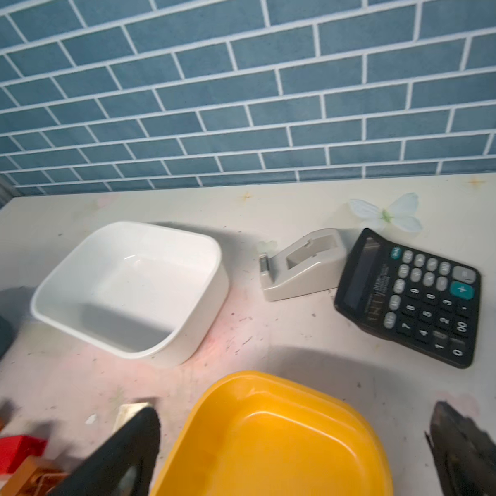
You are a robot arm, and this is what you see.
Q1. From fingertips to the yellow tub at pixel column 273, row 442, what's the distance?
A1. 8.2 in

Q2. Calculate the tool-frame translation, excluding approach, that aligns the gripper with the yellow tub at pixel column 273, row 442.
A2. left 0.5 in, then down 7.1 in

